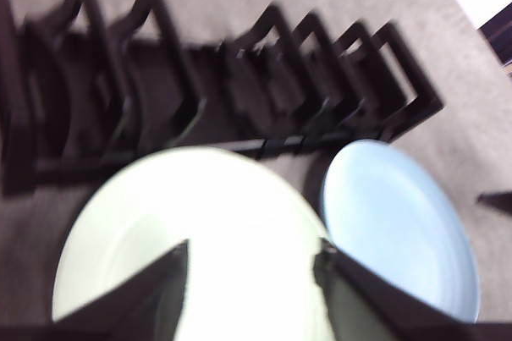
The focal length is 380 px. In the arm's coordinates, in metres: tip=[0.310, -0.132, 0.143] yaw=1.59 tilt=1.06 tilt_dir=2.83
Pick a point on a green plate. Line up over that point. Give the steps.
Green plate: at (198, 250)
Where the gripper would land: (142, 335)
Error right in the picture ≈ 0.030 m
Error up in the picture ≈ 0.059 m
Picture right, in the arm's axes = (cos(yaw), sin(yaw)) = (cos(1.59), sin(1.59)) = (-0.019, 1.000)
Picture up, in the arm's axes = (-sin(yaw), cos(yaw)) = (-1.000, -0.019)
Move = error right · picture right + error up · picture up = 0.030 · (-0.019, 1.000) + 0.059 · (-1.000, -0.019) = (-0.060, 0.029) m
Target = tip + move = (0.310, -0.132) + (-0.060, 0.029) = (0.250, -0.103) m
Distance to move = √((-0.060)² + 0.029²) = 0.067 m
Lined up already (within 0.02 m)? 0.067 ≥ 0.02, so no
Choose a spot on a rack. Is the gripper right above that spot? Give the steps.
Rack: at (189, 81)
Where the gripper would land: (142, 335)
Error right in the picture ≈ -0.017 m (measured in the arm's xy plane; from this camera angle, the point appears right of the landing spot)
Error up in the picture ≈ 0.129 m
Picture right, in the arm's axes = (cos(yaw), sin(yaw)) = (cos(1.59), sin(1.59)) = (-0.019, 1.000)
Picture up, in the arm's axes = (-sin(yaw), cos(yaw)) = (-1.000, -0.019)
Move = error right · picture right + error up · picture up = -0.017 · (-0.019, 1.000) + 0.129 · (-1.000, -0.019) = (-0.129, -0.019) m
Target = tip + move = (0.310, -0.132) + (-0.129, -0.019) = (0.181, -0.151) m
Distance to move = √((-0.129)² + (-0.019)²) = 0.130 m
Lined up (within 0.02 m)? 0.130 ≥ 0.02, so no
